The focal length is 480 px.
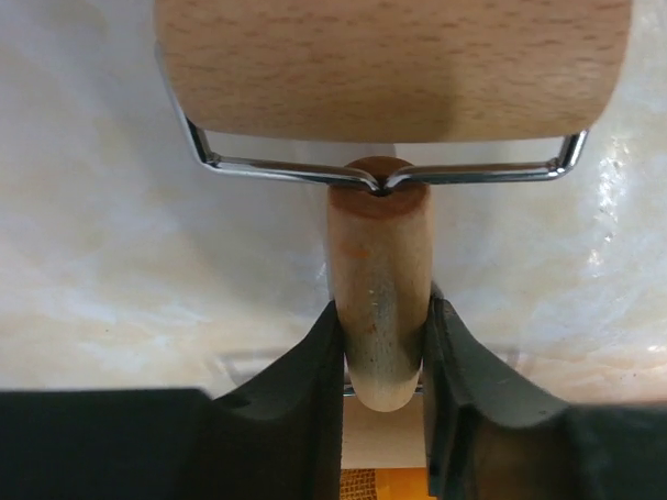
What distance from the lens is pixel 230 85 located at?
0.069m

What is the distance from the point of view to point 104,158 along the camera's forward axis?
0.111 m

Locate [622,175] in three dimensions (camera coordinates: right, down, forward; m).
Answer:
(0.067, -0.017, 0.103)

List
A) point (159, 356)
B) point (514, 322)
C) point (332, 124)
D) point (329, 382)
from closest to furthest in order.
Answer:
point (332, 124) < point (329, 382) < point (514, 322) < point (159, 356)

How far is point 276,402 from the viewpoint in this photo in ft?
0.246

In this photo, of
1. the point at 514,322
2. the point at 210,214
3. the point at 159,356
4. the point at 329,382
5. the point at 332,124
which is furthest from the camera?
the point at 159,356

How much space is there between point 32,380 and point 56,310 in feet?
0.195

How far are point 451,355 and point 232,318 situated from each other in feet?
0.267

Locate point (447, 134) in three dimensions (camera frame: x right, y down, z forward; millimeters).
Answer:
(17, -17, 69)

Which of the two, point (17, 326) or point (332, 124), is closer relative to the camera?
point (332, 124)

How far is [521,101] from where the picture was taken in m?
0.064

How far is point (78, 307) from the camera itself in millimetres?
157

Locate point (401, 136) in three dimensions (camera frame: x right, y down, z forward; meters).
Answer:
(0.010, -0.017, 0.071)

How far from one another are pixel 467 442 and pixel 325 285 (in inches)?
2.89

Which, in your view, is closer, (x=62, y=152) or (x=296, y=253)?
(x=62, y=152)

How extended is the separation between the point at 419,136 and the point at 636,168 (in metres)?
0.065

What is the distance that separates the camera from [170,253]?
0.135 meters

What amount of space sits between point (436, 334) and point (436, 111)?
2.56 inches

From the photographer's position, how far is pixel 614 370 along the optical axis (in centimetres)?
17.5

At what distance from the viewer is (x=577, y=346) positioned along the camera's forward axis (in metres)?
0.162

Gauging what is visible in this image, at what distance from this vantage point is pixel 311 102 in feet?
0.226

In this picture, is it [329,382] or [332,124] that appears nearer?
[332,124]

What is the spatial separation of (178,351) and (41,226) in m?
0.065
